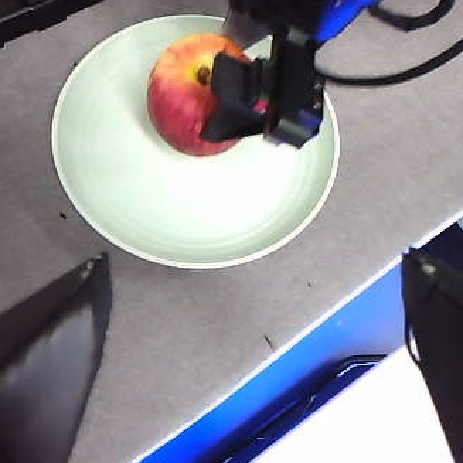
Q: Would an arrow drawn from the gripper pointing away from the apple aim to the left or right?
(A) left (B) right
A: B
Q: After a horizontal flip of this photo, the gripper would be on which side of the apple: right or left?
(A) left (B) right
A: A
